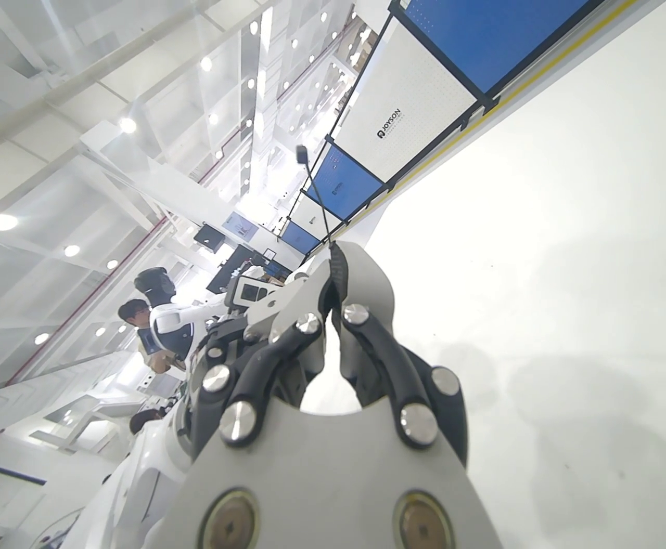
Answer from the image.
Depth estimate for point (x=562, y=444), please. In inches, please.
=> 5.0
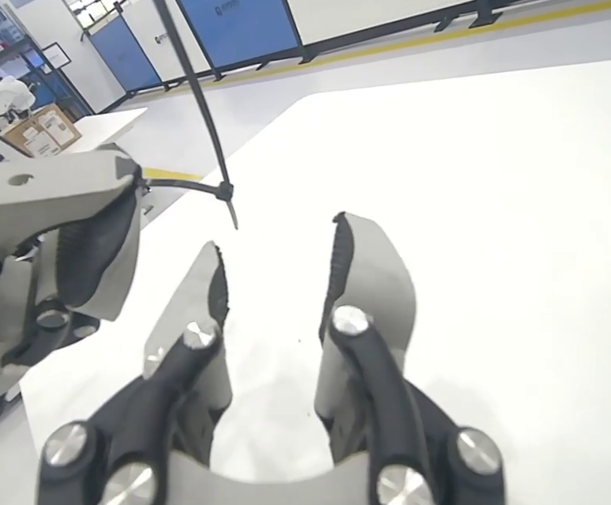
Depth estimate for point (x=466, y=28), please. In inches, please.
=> 78.9
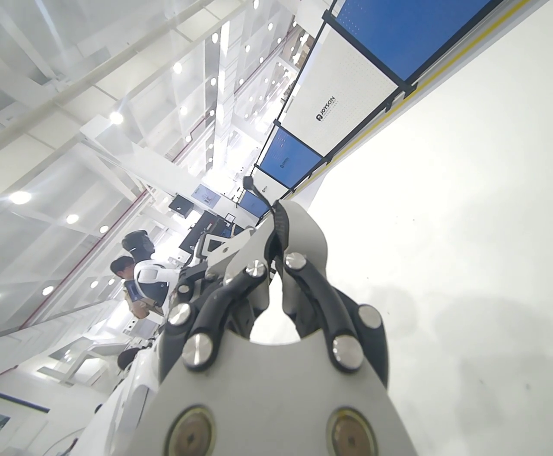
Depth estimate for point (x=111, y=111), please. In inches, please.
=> 118.0
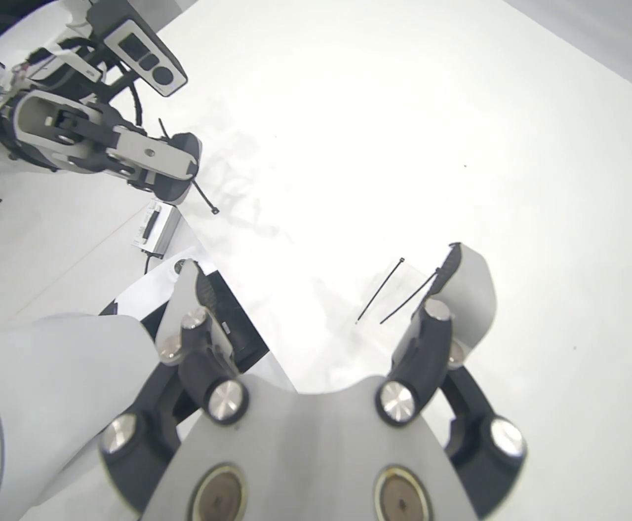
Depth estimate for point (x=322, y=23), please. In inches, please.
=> 14.6
